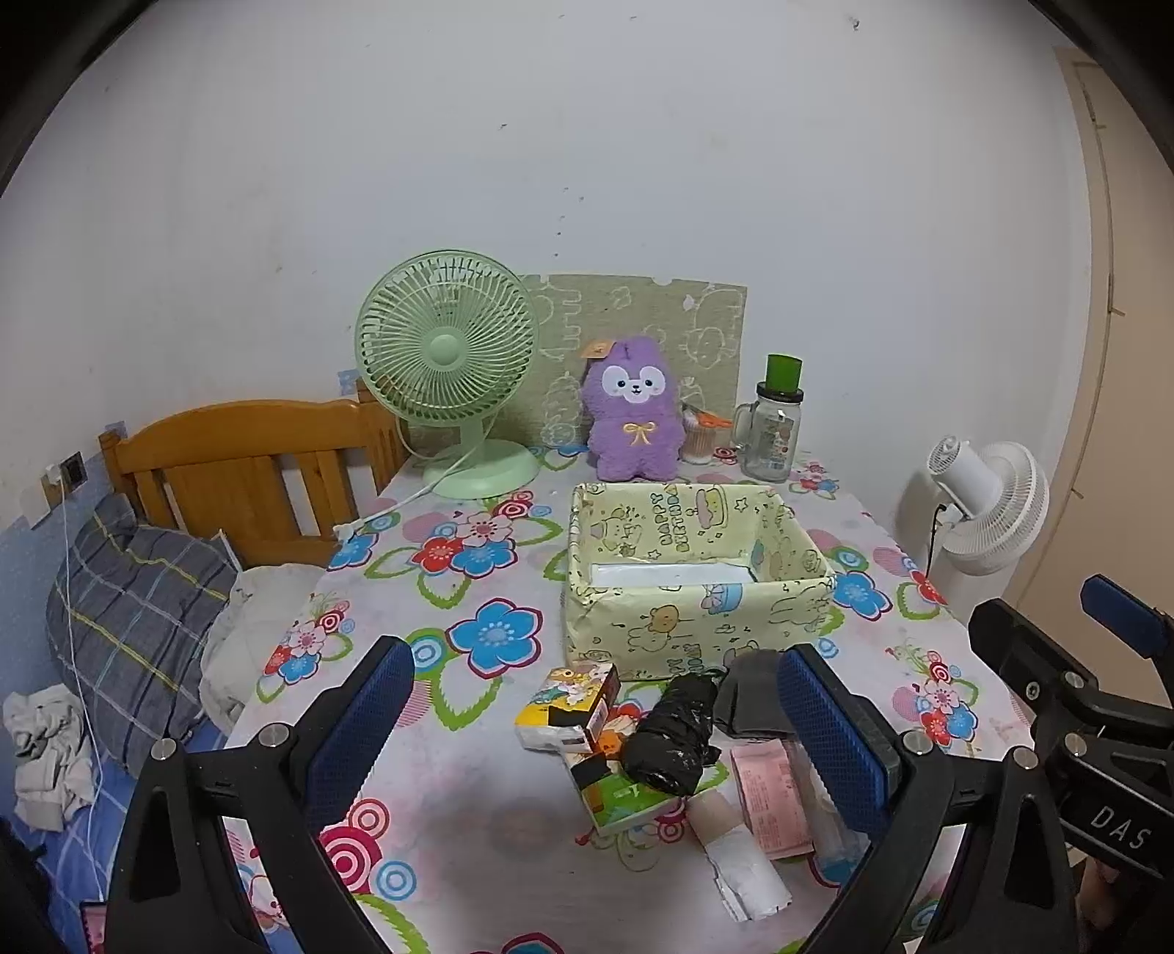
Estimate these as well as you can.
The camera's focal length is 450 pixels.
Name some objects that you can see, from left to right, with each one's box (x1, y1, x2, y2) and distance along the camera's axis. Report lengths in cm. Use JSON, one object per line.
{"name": "green electric fan", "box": [355, 250, 539, 500], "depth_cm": 44.1}
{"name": "small yellow box", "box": [515, 661, 619, 753], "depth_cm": 26.5}
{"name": "yellow patterned storage box", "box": [564, 483, 834, 680], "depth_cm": 30.2}
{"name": "purple plush toy", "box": [582, 337, 685, 482], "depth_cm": 61.5}
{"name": "black plastic bag bundle", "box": [621, 674, 720, 797], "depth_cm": 22.8}
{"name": "white paper roll", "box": [706, 825, 792, 920], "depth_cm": 19.4}
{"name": "gray cloth", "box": [714, 649, 794, 738], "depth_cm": 27.9}
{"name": "pink tissue pack", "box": [731, 740, 813, 860], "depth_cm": 22.5}

